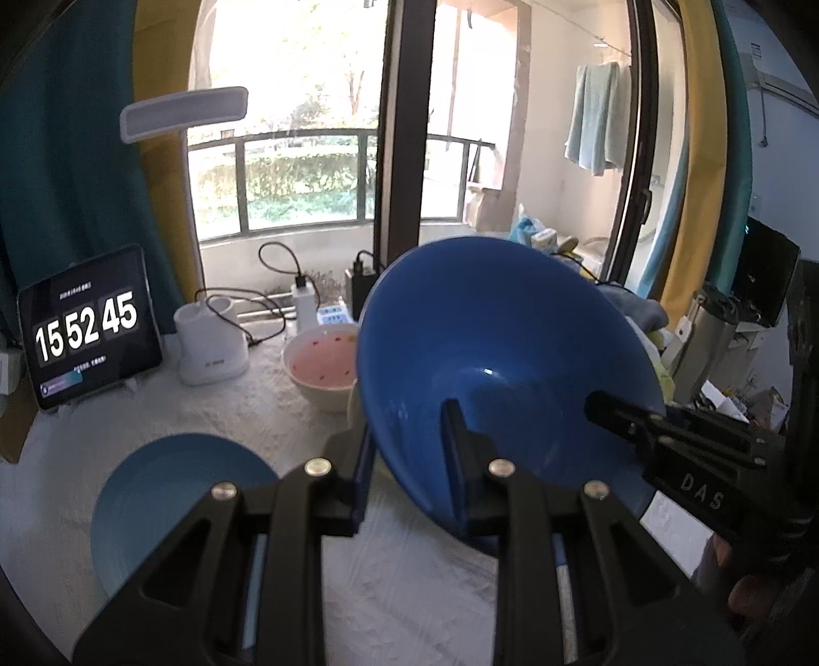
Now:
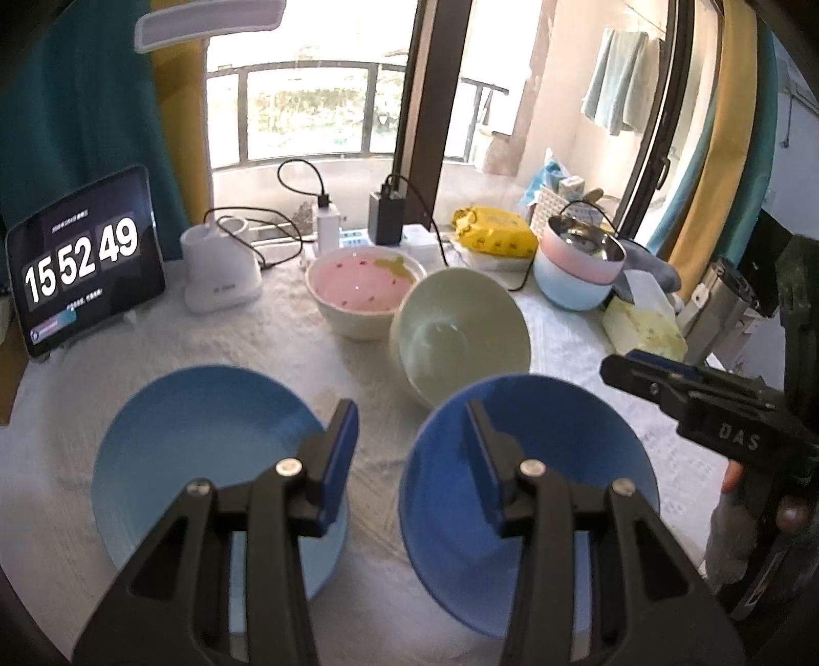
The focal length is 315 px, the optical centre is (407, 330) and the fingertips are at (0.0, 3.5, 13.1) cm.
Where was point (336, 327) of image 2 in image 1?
[313, 401]
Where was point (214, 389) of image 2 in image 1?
[202, 454]
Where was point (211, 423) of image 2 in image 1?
[199, 483]
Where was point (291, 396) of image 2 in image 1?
[268, 466]
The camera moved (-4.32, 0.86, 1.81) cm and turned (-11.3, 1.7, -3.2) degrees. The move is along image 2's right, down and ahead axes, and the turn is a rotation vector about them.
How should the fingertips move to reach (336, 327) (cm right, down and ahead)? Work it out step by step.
Match in image 1: (313, 401)
Lens distortion: too large to triangulate
Depth ≈ 28.8 cm
Right of the camera = (x − centre x) × depth ÷ focal length = (336 − 407) × 28.8 ÷ 315 = -6.5 cm
Down from the camera = (y − centre y) × depth ÷ focal length = (327 − 330) × 28.8 ÷ 315 = -0.3 cm
From the fingertips = (right, down, depth) − fingertips = (-6.5, -0.3, 28.8) − (0.0, 3.5, 13.1) = (-6.5, -3.8, 15.7) cm
Would closing now pinch that exact spot? no
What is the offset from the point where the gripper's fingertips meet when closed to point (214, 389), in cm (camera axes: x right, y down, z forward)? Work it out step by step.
Match in image 1: (202, 454)
Lens distortion: too large to triangulate
Depth ≈ 21.0 cm
Right of the camera ≈ -15.1 cm
Down from the camera ≈ 4.6 cm
From the fingertips = (right, down, depth) − fingertips = (-15.1, 4.6, 21.0) − (0.0, 3.5, 13.1) = (-15.1, 1.1, 7.9) cm
Would closing now pinch that exact spot? no
